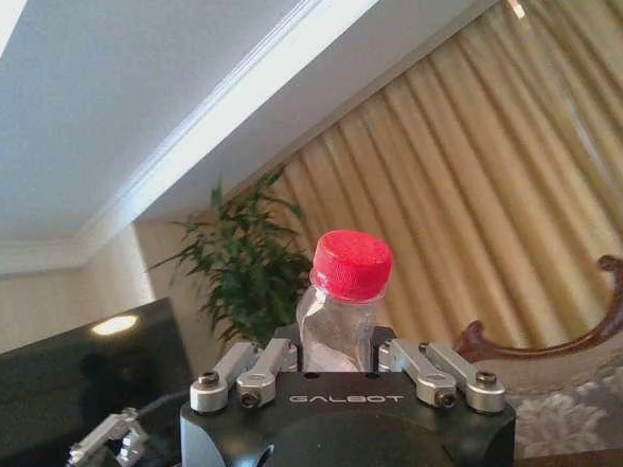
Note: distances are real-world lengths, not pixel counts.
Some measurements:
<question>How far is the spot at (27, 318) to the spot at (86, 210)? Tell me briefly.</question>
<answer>~2.6 ft</answer>
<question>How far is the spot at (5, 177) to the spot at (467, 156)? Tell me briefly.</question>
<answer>~8.0 ft</answer>
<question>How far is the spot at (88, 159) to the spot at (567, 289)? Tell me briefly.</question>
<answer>~8.6 ft</answer>
